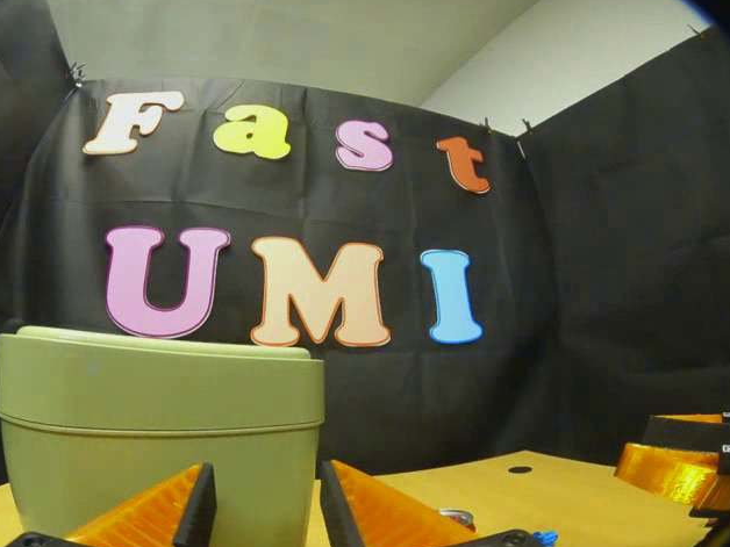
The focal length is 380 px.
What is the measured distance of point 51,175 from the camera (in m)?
0.680

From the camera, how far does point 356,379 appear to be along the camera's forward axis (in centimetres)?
79.6

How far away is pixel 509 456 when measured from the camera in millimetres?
779

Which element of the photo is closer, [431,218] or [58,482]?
[58,482]

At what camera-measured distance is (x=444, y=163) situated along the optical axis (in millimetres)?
1120

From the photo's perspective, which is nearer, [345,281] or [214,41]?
[345,281]

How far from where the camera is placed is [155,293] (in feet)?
2.295

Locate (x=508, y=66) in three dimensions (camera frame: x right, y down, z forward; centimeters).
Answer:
(78.3, -113.5, 144.0)

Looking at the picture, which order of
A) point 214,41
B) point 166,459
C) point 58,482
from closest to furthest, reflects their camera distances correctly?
1. point 58,482
2. point 166,459
3. point 214,41

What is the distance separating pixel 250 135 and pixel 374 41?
1.307m

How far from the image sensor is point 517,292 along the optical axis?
103.5cm

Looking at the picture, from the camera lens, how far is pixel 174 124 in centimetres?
85.9

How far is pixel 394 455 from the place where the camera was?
30.04 inches

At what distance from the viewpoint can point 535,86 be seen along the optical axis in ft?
4.230

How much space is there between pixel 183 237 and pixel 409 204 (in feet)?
1.994

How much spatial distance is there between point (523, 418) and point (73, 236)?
130.0 centimetres

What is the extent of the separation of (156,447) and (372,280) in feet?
2.607

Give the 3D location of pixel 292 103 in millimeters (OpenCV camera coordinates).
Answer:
(-191, -600, 1013)

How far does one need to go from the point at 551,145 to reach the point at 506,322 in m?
0.714

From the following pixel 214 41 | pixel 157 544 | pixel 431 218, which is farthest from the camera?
pixel 214 41

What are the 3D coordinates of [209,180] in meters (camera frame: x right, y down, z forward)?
(-0.376, -0.274, 0.837)

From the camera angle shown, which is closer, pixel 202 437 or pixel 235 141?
pixel 202 437

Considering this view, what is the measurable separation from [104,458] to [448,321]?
88.2cm
